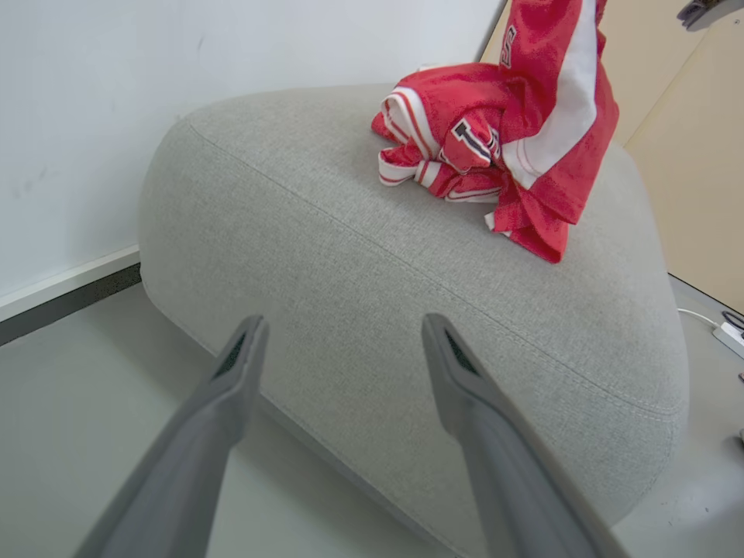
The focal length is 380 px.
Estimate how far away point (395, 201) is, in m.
0.321
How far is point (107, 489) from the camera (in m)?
0.397
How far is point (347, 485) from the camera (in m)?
0.476
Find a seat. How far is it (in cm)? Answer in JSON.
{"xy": [380, 256], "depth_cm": 29.9}
